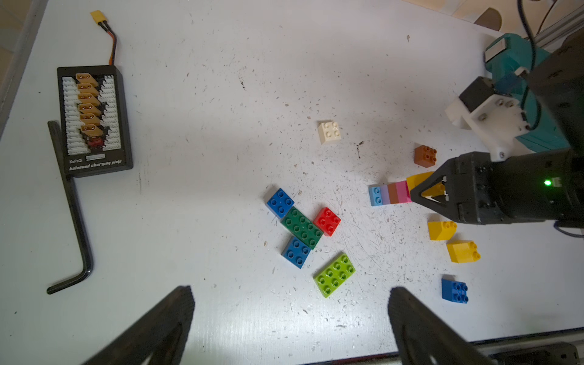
I'm trying to figure out where the hex key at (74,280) is compared to the tips of the gripper fingers. Can you give me x, y, z in inches? The axes follow the camera: x right, y down, z forward.
-10.2, 2.3, 5.8
